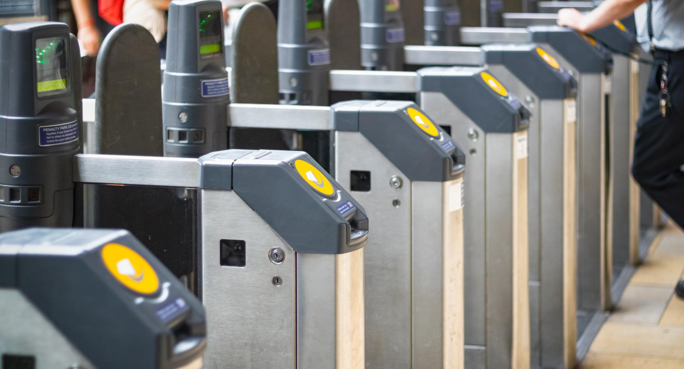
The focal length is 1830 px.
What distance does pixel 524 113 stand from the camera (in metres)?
4.93

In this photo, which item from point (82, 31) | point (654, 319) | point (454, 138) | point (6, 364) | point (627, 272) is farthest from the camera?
point (627, 272)

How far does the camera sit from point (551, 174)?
5.83 metres

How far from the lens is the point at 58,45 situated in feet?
10.9

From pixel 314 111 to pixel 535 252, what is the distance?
6.15ft

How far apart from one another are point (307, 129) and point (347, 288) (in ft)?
3.99

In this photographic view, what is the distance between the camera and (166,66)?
418 cm

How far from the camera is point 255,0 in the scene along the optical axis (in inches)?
285

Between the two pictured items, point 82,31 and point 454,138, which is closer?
point 454,138

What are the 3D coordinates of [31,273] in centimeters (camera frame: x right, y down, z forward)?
(-36, 10, 212)

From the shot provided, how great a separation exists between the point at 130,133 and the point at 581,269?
11.1ft

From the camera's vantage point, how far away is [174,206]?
10.7 feet

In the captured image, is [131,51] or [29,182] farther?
[131,51]

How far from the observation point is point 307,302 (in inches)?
120

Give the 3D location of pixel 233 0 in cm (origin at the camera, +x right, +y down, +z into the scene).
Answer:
(-42, -71, 707)

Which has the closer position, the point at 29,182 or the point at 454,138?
the point at 29,182

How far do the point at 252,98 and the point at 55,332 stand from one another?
280 centimetres

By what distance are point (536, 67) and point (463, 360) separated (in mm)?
1408

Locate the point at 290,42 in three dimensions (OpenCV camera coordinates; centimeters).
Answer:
(-15, -41, 529)

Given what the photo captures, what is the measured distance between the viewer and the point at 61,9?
6310 mm

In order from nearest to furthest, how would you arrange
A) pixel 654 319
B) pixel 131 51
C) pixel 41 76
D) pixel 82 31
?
pixel 41 76 → pixel 131 51 → pixel 82 31 → pixel 654 319

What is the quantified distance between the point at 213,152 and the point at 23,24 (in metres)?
0.41

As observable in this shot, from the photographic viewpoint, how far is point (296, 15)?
5239 mm
